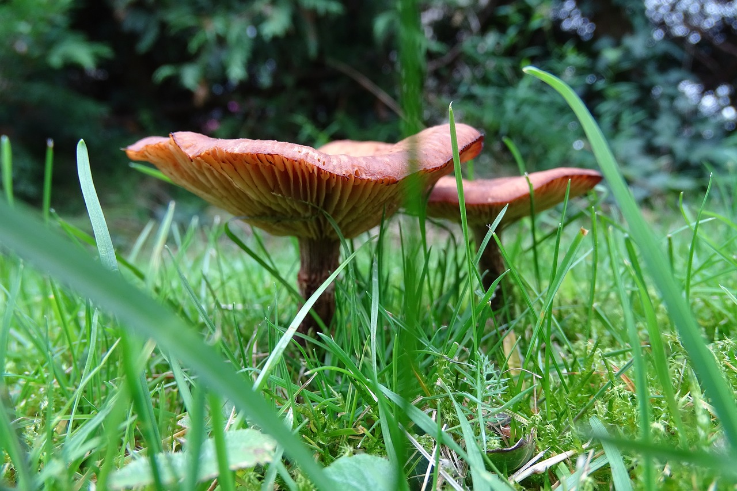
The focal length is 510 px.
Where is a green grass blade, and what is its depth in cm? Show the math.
Position in the image: (463, 212)
Endpoints: (450, 104), (477, 349)
Size in the image = sqrt((477 - 450)**2 + (349 - 104)**2) = 246 px
Actual size ~ 4.8 cm
Distance from the camera = focal length * actual size / size in the image = 510 * 4.8 / 246 = 10.0 cm
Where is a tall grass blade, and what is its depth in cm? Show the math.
Position in the image: (94, 209)
Endpoints: (79, 140), (110, 270)
Size in the image = sqrt((110 - 79)**2 + (270 - 140)**2) = 134 px
Actual size ~ 2.4 cm
Distance from the camera = focal length * actual size / size in the image = 510 * 2.4 / 134 = 9.1 cm
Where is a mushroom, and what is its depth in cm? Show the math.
Position in the image: (307, 186)
Endpoints: (128, 154), (473, 157)
Size in the image = sqrt((473 - 128)**2 + (157 - 154)**2) = 345 px
Actual size ~ 7.8 cm
Distance from the camera = focal length * actual size / size in the image = 510 * 7.8 / 345 = 11.5 cm
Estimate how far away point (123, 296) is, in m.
0.051
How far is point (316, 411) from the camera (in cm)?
9.7
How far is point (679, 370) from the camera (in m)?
0.104
